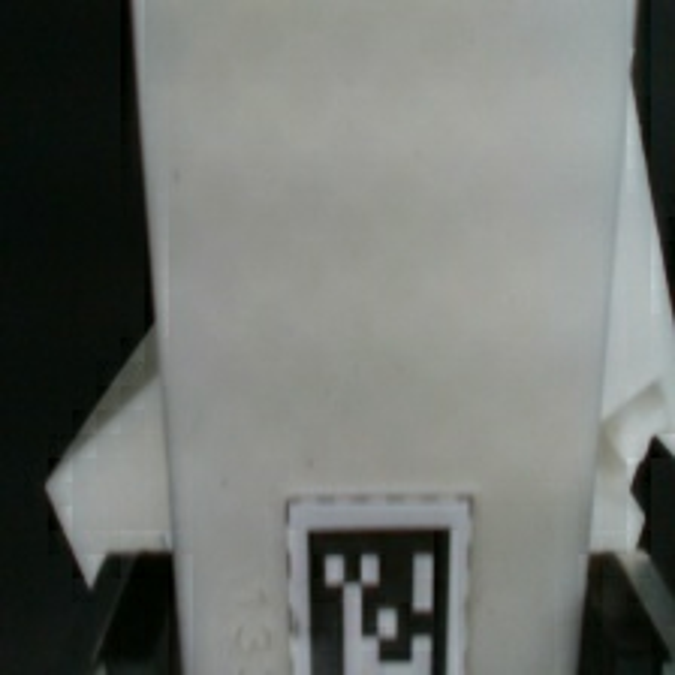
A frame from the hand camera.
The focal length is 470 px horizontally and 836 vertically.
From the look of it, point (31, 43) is 0.214 m from the camera.
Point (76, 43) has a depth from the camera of 0.214 m.
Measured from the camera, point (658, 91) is 0.216 m away.
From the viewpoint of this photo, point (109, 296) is 0.232 m away.
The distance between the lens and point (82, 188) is 0.224 m.
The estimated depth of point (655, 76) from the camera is 0.215 m.
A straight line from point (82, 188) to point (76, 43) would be 0.036 m long.
